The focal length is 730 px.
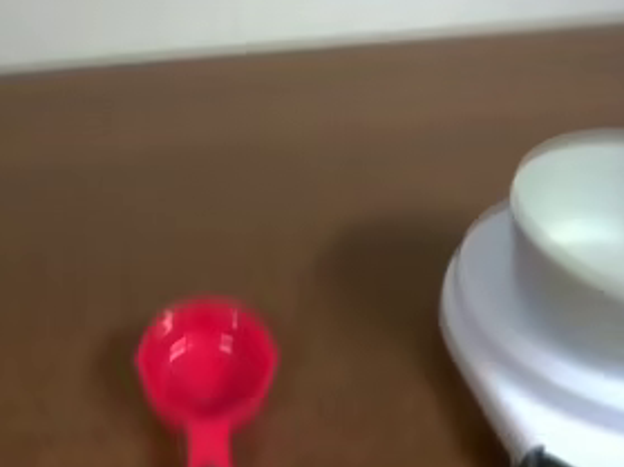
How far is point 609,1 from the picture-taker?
704mm

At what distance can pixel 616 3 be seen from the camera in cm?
70.6

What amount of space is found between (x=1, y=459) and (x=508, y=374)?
218mm

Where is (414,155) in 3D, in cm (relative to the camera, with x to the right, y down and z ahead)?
(6.6, -5.2, 50.8)

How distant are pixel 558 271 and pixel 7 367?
24.4 cm

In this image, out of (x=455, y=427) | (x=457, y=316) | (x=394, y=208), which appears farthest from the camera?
(x=394, y=208)

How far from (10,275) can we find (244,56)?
0.310m

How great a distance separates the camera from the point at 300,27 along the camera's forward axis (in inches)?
24.97

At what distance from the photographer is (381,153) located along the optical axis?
508 millimetres

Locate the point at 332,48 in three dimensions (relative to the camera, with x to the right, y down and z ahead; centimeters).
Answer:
(1.5, -16.0, 63.8)

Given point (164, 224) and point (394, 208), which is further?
point (394, 208)

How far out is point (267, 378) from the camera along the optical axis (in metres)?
0.314

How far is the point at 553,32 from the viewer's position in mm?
685

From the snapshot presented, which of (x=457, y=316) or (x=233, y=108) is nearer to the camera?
(x=457, y=316)

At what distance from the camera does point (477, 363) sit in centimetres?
33.5

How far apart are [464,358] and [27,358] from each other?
203mm

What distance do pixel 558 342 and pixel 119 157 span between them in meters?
0.295

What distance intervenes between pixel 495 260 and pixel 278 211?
0.136m

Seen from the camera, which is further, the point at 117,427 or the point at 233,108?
the point at 233,108

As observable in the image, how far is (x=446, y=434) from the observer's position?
0.329m

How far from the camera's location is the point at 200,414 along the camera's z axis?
308mm

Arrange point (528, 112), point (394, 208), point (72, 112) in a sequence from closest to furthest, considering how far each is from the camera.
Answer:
point (394, 208) < point (72, 112) < point (528, 112)

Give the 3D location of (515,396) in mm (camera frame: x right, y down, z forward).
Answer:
(81, 67, 320)
